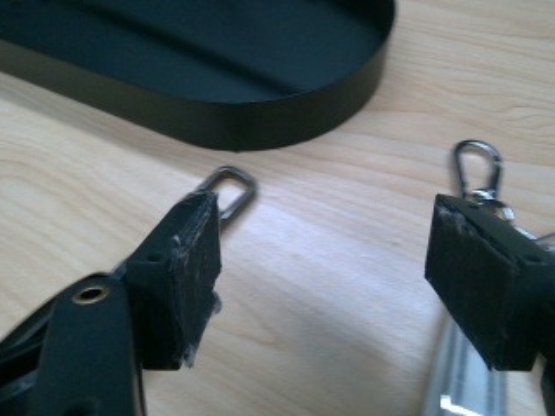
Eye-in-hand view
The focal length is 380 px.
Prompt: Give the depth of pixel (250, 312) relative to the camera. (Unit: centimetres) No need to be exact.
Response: I'd estimate 14 cm.

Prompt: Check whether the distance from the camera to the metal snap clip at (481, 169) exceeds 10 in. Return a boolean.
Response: False

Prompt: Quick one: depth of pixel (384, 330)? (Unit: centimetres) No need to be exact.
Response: That's 13 cm.

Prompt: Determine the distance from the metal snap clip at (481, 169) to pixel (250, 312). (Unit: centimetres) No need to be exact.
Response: They're about 12 cm apart.

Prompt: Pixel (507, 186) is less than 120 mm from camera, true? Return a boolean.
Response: False

